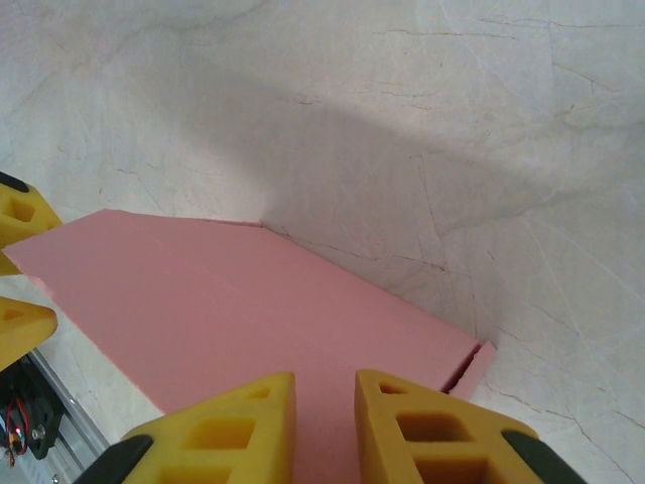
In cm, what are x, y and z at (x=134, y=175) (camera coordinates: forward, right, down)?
(33.2, -15.4, -5.7)

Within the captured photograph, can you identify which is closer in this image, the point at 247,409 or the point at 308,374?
the point at 247,409

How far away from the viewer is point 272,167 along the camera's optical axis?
9.94 inches

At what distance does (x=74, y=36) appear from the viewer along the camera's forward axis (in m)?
0.383

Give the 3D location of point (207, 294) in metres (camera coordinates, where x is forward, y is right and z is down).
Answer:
(0.134, -0.038, 0.017)

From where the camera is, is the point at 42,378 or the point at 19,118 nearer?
the point at 42,378

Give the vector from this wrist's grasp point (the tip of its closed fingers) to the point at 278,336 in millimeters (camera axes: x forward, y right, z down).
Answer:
(32, -14, -6)

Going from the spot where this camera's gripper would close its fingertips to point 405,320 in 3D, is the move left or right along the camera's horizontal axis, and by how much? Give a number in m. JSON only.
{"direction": "right", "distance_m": 0.038}

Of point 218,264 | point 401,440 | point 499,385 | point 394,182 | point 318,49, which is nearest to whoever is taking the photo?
point 401,440

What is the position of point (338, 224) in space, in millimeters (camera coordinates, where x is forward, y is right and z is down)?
(227, 12, -11)

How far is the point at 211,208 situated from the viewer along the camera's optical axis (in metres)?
0.282

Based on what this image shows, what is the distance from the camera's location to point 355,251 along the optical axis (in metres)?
0.221

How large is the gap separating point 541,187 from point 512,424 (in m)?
0.137

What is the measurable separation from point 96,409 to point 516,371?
1.193 feet

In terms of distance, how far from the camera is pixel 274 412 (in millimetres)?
70

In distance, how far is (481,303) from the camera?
18.6 centimetres

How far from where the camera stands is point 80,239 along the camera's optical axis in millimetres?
148

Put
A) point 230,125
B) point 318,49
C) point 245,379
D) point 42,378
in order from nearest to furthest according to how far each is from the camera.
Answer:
point 245,379 < point 318,49 < point 230,125 < point 42,378

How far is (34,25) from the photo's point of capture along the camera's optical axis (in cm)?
42.7

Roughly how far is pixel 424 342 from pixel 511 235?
6.4 cm

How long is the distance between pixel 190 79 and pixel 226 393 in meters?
0.275

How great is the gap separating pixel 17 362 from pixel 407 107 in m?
0.480

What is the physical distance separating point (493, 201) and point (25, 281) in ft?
1.605

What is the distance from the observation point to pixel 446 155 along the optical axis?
0.194m

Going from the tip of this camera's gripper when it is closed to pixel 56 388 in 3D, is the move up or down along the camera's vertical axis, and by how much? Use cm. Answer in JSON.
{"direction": "down", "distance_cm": 11.5}

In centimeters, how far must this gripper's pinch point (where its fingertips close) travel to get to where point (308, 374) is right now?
2.0

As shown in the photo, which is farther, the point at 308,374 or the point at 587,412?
the point at 587,412
